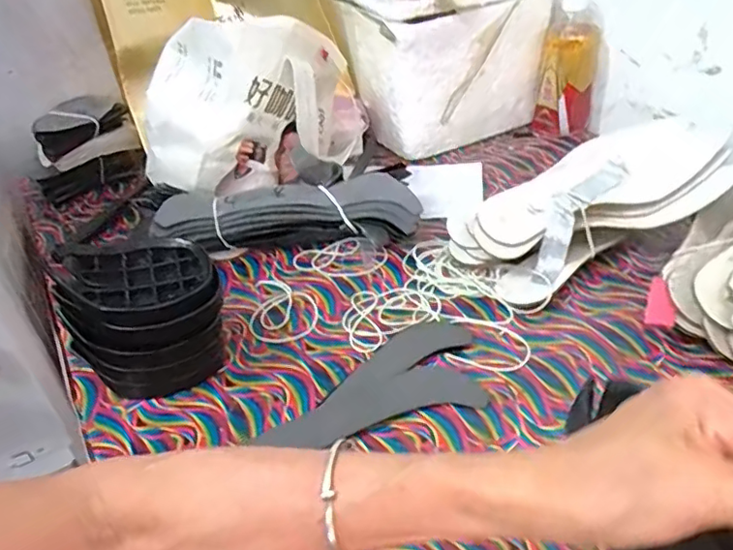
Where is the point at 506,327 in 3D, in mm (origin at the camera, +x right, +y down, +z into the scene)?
(132, 50, 563)

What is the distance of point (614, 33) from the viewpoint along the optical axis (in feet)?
2.723

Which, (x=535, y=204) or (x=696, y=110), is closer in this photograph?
(x=535, y=204)

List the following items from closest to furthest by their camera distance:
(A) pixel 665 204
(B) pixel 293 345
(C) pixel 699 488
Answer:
(C) pixel 699 488
(B) pixel 293 345
(A) pixel 665 204

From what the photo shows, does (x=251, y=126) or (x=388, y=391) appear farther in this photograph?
(x=251, y=126)

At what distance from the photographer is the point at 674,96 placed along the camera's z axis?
2.560ft

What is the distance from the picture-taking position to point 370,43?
0.839m

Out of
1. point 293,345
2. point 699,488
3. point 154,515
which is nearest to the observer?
point 699,488

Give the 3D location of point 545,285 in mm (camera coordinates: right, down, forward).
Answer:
(177, 10, 591)

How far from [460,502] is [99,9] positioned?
96.2cm

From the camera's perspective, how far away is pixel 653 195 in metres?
0.626

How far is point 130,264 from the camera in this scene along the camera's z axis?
501mm

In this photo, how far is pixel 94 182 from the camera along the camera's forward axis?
2.816 feet

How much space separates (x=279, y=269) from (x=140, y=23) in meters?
0.492

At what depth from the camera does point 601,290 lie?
60.3cm

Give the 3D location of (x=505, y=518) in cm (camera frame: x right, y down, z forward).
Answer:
(5.9, 10.4, 25.3)

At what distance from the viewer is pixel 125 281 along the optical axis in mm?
483

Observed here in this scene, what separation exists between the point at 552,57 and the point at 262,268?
516mm

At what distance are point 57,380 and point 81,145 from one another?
0.339 metres

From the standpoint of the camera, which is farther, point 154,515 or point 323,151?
point 323,151

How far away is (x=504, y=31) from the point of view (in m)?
0.818

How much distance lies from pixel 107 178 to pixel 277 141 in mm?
319

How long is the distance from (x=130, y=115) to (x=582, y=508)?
83.0 centimetres
